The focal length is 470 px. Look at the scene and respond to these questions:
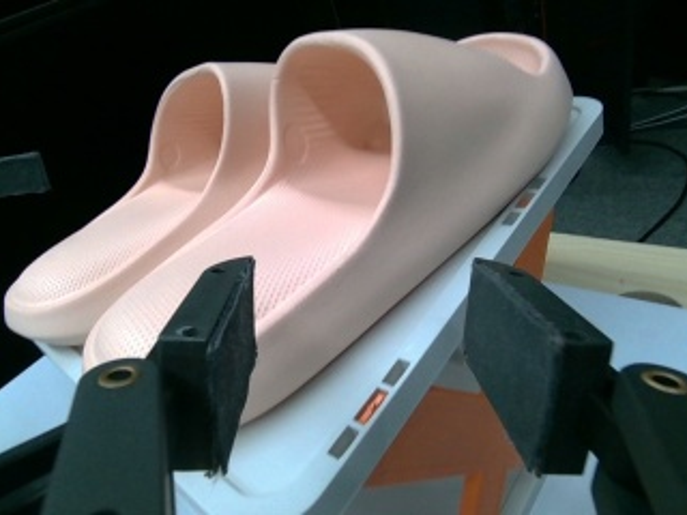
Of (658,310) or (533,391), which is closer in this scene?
(533,391)

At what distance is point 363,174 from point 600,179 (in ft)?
5.512

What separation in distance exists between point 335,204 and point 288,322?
68 mm

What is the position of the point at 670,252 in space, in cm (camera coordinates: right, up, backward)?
(27.9, 0.5, -41.4)

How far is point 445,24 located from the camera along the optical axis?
4.847 feet

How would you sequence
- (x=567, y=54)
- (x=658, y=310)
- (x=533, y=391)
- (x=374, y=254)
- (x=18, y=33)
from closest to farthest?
1. (x=533, y=391)
2. (x=374, y=254)
3. (x=658, y=310)
4. (x=18, y=33)
5. (x=567, y=54)

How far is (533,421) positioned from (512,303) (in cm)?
1.9

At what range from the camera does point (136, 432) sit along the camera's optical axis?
0.053m

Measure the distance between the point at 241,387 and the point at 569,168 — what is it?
189mm

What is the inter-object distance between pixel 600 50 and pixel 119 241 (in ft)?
5.411

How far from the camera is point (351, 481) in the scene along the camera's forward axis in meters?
0.125

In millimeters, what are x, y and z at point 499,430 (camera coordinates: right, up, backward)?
(66, -74, -203)

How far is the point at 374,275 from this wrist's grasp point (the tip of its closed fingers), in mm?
44

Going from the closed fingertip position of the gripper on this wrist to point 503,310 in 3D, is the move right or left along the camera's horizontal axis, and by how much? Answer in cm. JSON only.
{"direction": "right", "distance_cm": 2.7}

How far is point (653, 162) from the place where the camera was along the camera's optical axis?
1617 millimetres

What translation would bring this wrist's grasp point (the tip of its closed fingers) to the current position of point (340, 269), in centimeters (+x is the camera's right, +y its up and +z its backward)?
(-0.3, 0.3, -3.7)

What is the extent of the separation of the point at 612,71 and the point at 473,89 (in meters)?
1.536

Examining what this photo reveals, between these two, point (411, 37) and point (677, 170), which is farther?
point (677, 170)

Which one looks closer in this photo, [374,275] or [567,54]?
[374,275]

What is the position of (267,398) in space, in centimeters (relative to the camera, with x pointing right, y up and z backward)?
(-2.4, -4.3, -14.3)

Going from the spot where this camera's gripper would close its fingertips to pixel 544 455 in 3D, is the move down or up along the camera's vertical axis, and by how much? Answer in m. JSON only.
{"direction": "down", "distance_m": 0.024}

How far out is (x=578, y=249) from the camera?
44.7cm

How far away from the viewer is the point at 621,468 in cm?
6.5

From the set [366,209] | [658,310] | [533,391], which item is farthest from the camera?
[658,310]

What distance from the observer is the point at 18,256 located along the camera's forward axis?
1007 millimetres

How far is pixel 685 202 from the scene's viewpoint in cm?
141.6

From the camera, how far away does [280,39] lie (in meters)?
1.363
